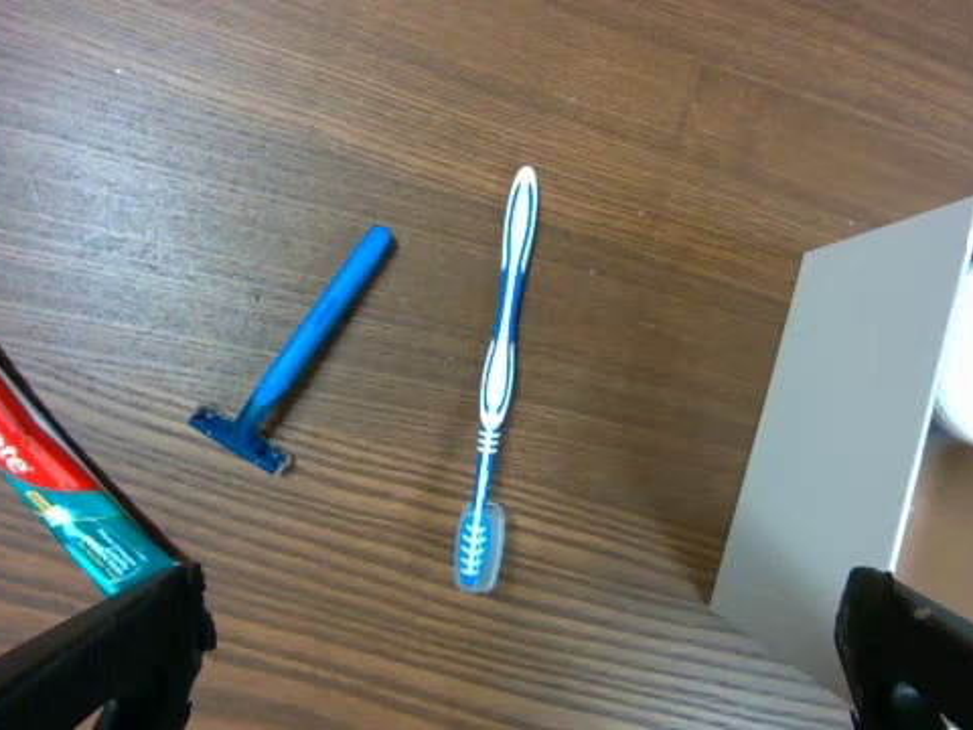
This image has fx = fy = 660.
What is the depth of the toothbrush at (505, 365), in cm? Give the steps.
Real size ≈ 18.5 cm
Endpoints: (473, 590), (533, 170)
Size in pixels = sqrt((533 - 473)^2 + (590 - 170)^2) = 424 px
Distance = focal length * real size / size in pixels = 660 * 18.5 / 424 = 28.8 cm
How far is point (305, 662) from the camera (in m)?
0.28
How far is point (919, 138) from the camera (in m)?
0.35
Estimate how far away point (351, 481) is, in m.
0.28
